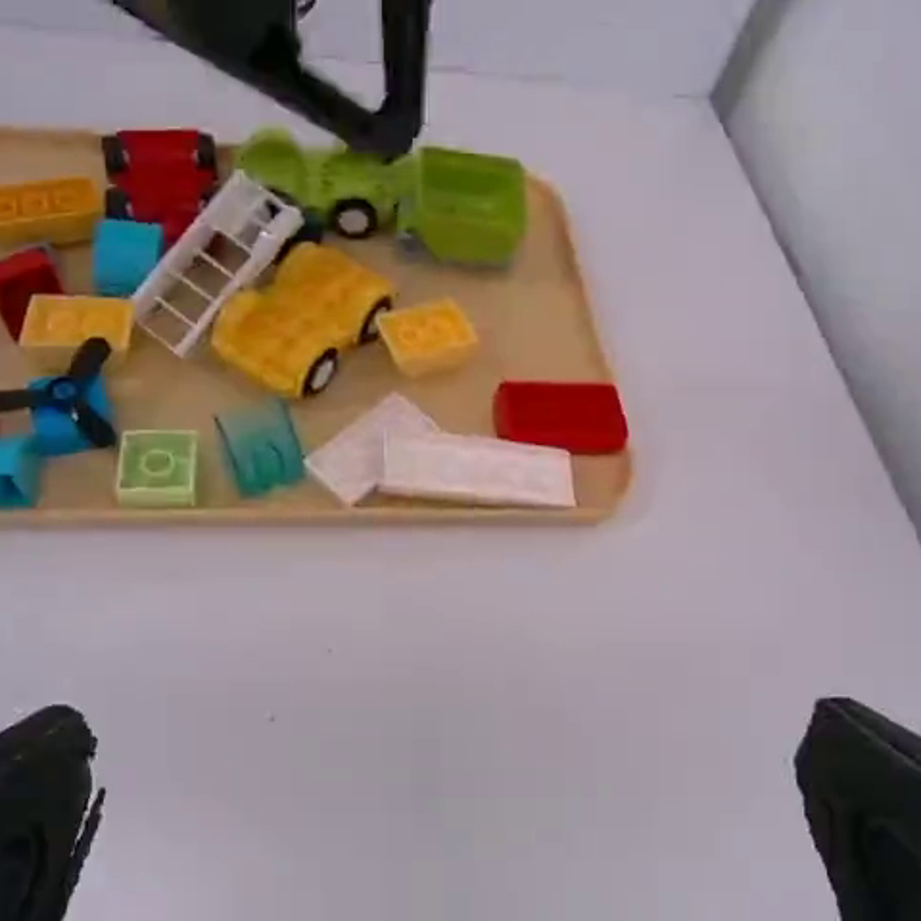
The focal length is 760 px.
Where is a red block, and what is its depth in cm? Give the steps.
Pixel: (572, 417)
Endpoints: (494, 418), (624, 418)
Apparent span = 624 - 494 = 130 px
Actual span ~ 6.8 cm
Distance = focal length * actual span / apparent span = 760 * 6.8 / 130 = 39.8 cm
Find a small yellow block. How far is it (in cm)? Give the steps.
Pixel: (428, 336)
Endpoints: (387, 347), (471, 327)
Apparent span = sqrt((471 - 387)**2 + (347 - 327)**2) = 86 px
Actual span ~ 4.8 cm
Distance = focal length * actual span / apparent span = 760 * 4.8 / 86 = 42.4 cm
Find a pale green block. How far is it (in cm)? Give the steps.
Pixel: (156, 478)
Endpoints: (118, 466), (197, 471)
Apparent span = sqrt((197 - 118)**2 + (471 - 466)**2) = 79 px
Actual span ~ 3.4 cm
Distance = focal length * actual span / apparent span = 760 * 3.4 / 79 = 32.7 cm
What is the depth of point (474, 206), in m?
0.468
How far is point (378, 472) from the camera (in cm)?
35.6
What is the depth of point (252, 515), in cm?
34.2
